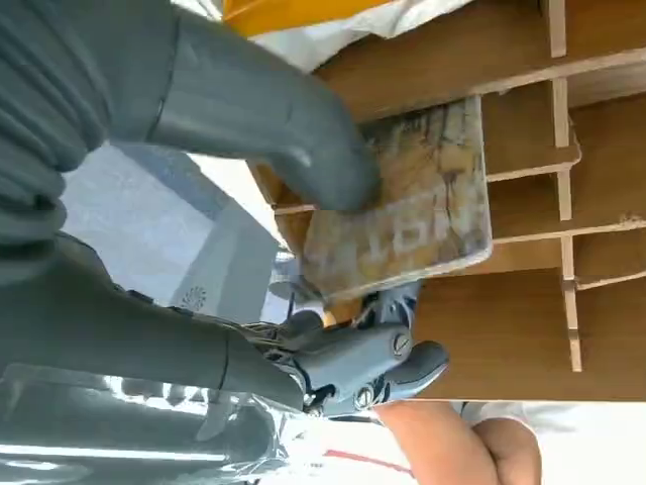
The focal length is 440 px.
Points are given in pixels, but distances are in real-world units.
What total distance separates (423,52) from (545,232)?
0.07m

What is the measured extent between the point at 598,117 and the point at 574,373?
0.11 metres

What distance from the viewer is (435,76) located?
126 millimetres

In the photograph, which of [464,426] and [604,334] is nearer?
[604,334]

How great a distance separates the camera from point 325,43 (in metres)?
0.14

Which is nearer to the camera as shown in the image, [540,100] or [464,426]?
[540,100]

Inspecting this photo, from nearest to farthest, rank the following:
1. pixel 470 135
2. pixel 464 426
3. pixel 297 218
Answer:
pixel 470 135 < pixel 297 218 < pixel 464 426

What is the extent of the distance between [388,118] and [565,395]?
0.457ft

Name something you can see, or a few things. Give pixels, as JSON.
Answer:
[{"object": "card", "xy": [407, 202]}]

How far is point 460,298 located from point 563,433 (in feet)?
1.95

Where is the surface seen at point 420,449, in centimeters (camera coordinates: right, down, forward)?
(14.6, 31.0, 64.0)

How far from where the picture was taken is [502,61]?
11.8cm

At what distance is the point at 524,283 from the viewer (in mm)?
206

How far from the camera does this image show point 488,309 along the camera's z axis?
0.21m

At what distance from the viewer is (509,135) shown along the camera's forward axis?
0.14 meters

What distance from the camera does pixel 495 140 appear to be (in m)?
0.14

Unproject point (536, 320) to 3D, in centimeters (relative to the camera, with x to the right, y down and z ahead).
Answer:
(10.0, 3.7, 19.6)

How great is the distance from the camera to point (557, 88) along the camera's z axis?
0.12 m
